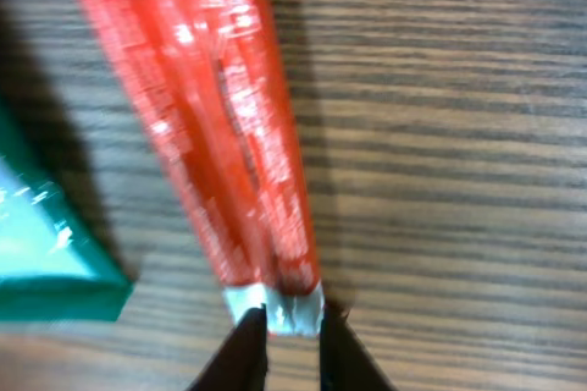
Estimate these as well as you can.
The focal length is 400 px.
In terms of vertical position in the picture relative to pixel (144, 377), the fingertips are further up.
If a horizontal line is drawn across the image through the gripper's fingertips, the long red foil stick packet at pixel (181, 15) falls above it.
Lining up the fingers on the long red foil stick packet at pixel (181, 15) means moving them 18 mm to the left and 69 mm up.
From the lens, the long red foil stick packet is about 64 mm away.
